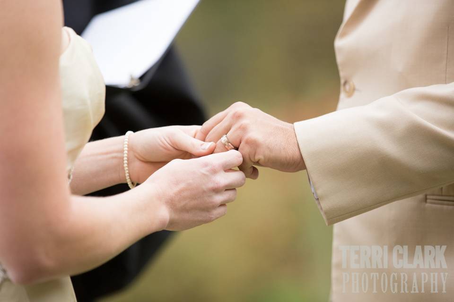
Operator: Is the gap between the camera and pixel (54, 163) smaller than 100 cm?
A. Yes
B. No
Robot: A
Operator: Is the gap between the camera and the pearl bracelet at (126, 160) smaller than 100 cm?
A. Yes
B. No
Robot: A
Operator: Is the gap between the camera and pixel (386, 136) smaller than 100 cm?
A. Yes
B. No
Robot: A
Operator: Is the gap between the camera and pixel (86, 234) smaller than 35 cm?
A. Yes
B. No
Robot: B
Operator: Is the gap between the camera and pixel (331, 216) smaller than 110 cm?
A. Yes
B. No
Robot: A
